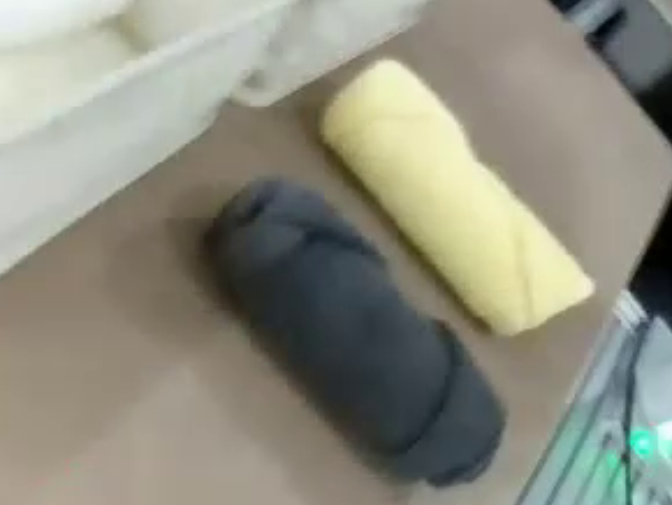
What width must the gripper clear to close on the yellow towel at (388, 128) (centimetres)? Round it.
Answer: about 7 cm
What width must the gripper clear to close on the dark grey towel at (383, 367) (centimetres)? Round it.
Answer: about 8 cm
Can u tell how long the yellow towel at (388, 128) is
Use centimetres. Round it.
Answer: about 21 cm
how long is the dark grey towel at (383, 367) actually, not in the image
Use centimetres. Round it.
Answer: about 20 cm
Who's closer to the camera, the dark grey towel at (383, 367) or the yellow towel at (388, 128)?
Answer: the dark grey towel
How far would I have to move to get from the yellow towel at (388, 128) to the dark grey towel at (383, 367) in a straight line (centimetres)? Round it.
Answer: about 19 cm
